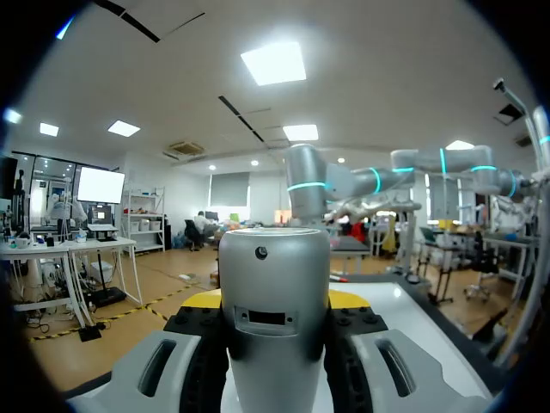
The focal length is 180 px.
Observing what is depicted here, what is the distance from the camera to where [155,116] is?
220.6 cm

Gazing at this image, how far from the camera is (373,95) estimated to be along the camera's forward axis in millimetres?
1859

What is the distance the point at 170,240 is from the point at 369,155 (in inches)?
223.53

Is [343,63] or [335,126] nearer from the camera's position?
[343,63]

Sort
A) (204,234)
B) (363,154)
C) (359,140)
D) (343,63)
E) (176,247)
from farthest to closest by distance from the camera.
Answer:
1. (204,234)
2. (176,247)
3. (363,154)
4. (359,140)
5. (343,63)

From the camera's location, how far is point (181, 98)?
193.3cm

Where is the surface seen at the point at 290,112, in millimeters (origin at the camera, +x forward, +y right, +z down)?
(2546, 167, -1574)

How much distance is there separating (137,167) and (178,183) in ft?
4.873

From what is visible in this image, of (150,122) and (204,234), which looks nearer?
(150,122)

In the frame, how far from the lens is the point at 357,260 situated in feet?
5.081

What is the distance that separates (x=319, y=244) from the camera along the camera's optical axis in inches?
2.92

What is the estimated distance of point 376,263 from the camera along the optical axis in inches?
133.97

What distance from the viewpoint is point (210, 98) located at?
206.7cm

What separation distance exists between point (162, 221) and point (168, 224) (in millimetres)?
377

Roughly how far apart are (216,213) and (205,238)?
2.725ft

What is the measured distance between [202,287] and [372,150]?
424.5 centimetres

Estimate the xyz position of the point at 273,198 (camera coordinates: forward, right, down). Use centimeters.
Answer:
(514.7, -16.0, -40.7)

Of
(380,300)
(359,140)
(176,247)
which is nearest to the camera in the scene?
(380,300)

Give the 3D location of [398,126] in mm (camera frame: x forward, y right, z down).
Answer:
(2474, 2121, -1531)

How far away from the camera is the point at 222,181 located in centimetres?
534.5

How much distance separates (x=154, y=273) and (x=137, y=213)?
1883mm

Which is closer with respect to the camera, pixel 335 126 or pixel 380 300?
pixel 380 300

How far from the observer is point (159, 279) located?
2249 millimetres
